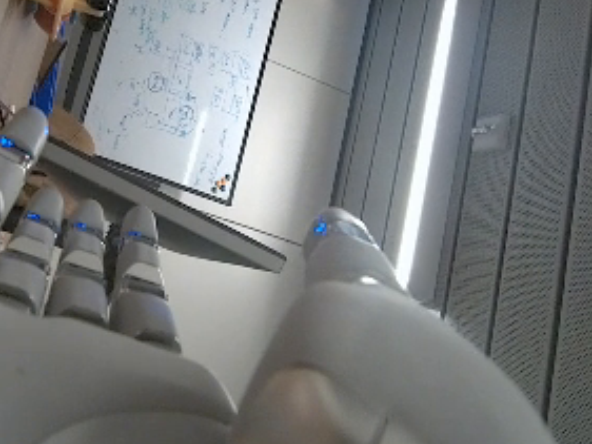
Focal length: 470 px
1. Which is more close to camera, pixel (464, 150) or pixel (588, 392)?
Pixel (588, 392).
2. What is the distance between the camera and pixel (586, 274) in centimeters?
152 centimetres.
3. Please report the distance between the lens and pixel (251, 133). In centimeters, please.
224 centimetres.
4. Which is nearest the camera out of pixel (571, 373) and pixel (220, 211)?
Pixel (571, 373).
